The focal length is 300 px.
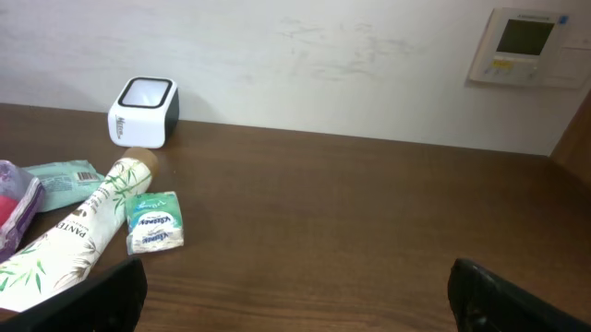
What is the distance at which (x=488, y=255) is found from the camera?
14.09 inches

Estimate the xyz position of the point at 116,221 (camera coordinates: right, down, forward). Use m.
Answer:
(-0.182, 0.059, 0.308)

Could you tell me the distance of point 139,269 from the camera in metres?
0.09

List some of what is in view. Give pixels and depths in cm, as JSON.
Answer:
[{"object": "bamboo-print tube", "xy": [79, 230], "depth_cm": 27.5}, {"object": "white scanner", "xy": [143, 112], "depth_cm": 47.9}]

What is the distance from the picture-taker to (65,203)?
34.9cm

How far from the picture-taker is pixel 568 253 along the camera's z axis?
377 mm

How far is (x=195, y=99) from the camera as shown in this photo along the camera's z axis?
1.981ft

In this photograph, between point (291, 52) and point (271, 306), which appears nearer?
point (271, 306)

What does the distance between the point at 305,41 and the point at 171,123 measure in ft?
0.94

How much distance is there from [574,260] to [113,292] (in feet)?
1.62

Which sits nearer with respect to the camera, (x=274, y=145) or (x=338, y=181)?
(x=338, y=181)

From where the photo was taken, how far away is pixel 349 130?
2.079ft

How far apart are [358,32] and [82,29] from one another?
504 mm

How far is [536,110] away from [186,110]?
71.8cm

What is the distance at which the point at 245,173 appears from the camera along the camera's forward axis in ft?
1.52

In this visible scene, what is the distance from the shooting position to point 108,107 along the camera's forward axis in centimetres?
61.5

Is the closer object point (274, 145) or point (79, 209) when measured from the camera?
point (79, 209)

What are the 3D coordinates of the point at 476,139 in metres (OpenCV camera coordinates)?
(0.397, -0.054, 0.642)
